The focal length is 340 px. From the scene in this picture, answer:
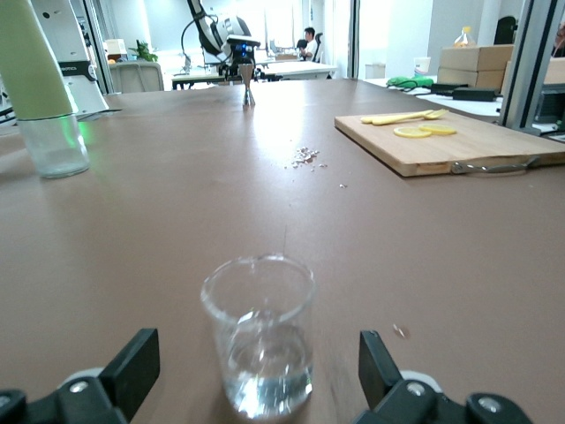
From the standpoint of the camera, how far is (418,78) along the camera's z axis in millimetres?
1364

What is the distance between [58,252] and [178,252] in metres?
0.11

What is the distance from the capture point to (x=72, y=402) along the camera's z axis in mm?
95

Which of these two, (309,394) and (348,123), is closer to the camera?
(309,394)

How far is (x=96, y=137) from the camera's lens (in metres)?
0.73

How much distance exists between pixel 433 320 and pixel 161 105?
44.59 inches

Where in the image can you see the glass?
[260, 332]

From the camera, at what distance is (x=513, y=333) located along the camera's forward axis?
0.19 m

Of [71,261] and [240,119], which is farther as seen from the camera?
[240,119]

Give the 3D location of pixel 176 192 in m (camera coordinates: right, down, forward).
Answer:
(-0.131, -0.026, 0.412)

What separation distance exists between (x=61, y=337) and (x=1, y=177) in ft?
1.42

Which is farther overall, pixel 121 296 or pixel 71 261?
pixel 71 261

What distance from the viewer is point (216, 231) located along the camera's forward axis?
31.7 cm

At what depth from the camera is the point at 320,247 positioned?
0.925 feet

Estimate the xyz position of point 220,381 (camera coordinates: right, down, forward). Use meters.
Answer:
(-0.033, 0.085, 0.172)

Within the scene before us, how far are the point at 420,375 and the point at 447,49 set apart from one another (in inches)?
53.28

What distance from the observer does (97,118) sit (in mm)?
962

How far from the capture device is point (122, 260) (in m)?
0.28
